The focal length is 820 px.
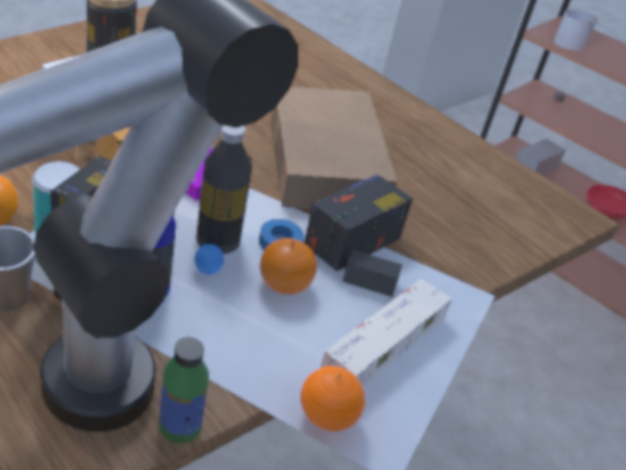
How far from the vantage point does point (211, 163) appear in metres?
1.04

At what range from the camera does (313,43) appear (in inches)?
64.43

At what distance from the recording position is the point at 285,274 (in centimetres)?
103.8

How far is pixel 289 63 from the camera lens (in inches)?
28.14

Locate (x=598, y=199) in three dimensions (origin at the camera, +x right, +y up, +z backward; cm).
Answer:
(82.0, 11.1, -262.1)

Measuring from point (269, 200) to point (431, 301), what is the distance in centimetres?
29.5

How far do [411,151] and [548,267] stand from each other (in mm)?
290

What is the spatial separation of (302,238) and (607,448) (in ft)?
4.54

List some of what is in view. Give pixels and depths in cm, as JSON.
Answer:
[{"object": "box", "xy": [326, 144], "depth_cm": 125.5}, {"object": "bottle", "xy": [224, 192], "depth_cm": 104.9}]

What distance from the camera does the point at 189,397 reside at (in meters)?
0.83

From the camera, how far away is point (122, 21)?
113.0cm

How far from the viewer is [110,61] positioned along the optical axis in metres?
0.68

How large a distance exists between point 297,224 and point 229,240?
0.425 feet

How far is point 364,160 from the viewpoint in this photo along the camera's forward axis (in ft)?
4.07

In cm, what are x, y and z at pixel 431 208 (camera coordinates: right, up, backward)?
(17.3, 4.1, -128.1)
